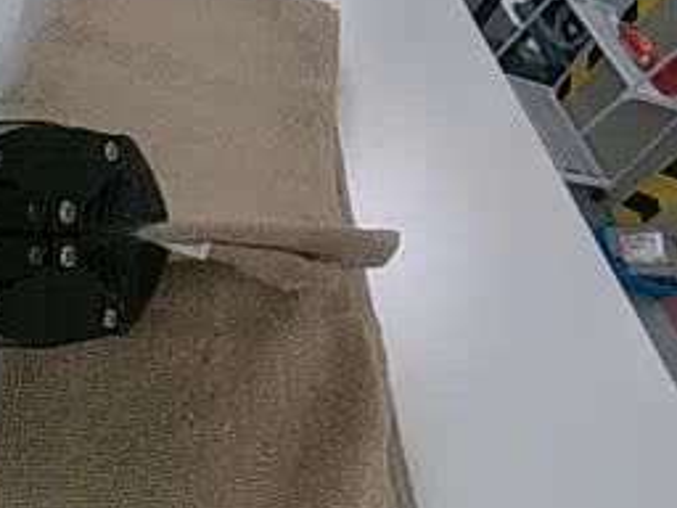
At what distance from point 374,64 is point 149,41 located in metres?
0.188

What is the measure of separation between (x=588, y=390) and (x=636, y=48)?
1878 millimetres

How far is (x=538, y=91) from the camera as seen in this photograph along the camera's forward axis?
7.706ft

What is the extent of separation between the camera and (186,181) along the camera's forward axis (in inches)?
11.72

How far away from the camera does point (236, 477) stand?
8.85 inches

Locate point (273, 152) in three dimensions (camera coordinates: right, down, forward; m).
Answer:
(-0.037, -0.059, 0.333)

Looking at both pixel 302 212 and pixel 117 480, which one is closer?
pixel 117 480

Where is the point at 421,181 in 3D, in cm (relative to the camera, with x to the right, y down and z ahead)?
(5.9, -5.1, 40.1)

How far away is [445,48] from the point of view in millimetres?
533

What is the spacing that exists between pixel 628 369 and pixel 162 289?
303 millimetres

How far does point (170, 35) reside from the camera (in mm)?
353

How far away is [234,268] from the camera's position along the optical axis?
27.0 cm

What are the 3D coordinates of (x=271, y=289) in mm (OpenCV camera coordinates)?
(-31, 16, 271)

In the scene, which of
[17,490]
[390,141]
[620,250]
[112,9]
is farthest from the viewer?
[620,250]

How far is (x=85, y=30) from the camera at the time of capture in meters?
0.328

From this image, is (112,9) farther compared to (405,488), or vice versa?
(112,9)

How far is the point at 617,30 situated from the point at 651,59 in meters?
0.192

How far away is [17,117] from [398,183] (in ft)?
0.734

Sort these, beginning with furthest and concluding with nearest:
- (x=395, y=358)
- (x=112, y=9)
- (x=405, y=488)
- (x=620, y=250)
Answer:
(x=620, y=250) > (x=112, y=9) > (x=395, y=358) > (x=405, y=488)

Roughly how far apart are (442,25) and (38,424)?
50.2 centimetres

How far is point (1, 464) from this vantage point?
198 mm

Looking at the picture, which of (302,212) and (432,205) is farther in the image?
(432,205)

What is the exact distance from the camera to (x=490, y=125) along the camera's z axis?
48.7 centimetres
